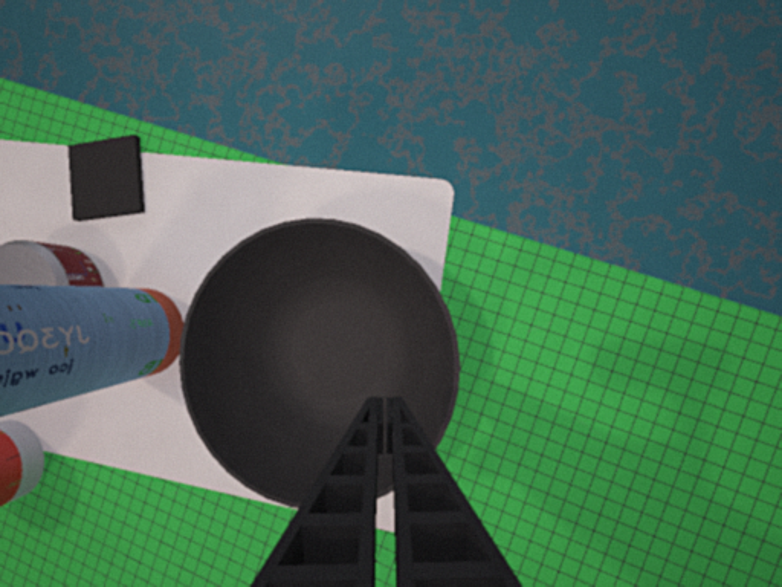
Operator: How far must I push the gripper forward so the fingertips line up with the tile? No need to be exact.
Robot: 18cm from the fingertips.
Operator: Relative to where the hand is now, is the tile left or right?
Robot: That's left.
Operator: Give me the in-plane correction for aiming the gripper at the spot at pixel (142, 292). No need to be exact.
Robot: The offset is 18cm left and 1cm up.
